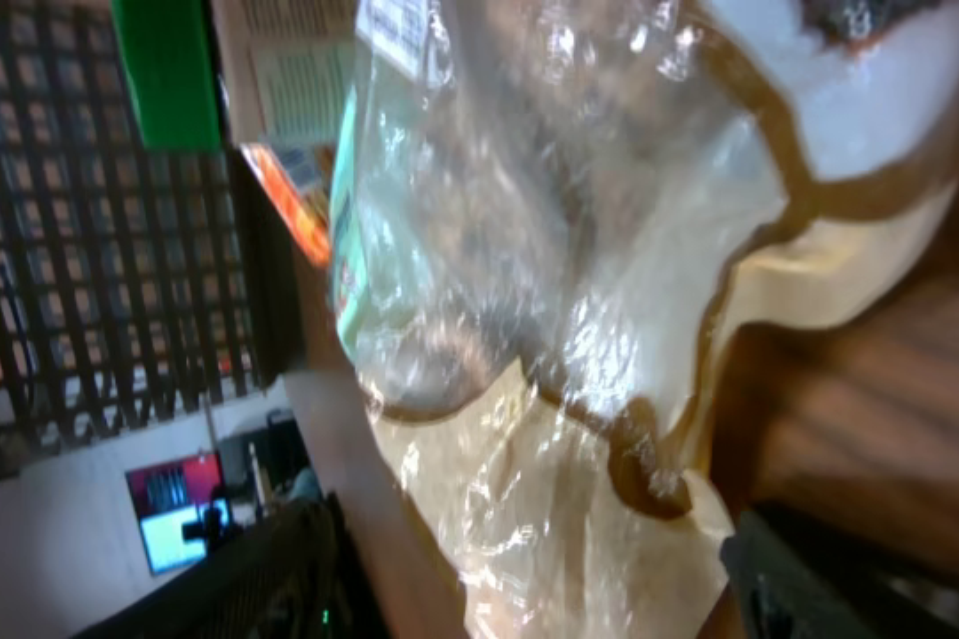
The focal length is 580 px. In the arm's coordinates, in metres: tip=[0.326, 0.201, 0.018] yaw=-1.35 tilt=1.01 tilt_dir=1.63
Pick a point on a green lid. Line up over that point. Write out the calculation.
Green lid: pixel (160, 27)
Going straight down, the gripper lands at: (645, 484)
Error right in the image ≈ -0.159 m
Error up in the image ≈ 0.095 m
Image right, in the arm's axes = (cos(yaw), sin(yaw)) = (cos(-1.35), sin(-1.35)) = (0.219, -0.976)
Image up, in the arm's axes = (-sin(yaw), cos(yaw)) = (0.976, 0.219)
Move = error right × image right + error up × image up = -0.159 × (0.219, -0.976) + 0.095 × (0.976, 0.219) = (0.058, 0.176) m
Target = tip + move = (0.326, 0.201) + (0.058, 0.176) = (0.384, 0.377) m
Length of the move = √(0.058² + 0.176²) = 0.185 m
Lined up before moving (within 0.02 m)? 0.185 ≥ 0.02, so no
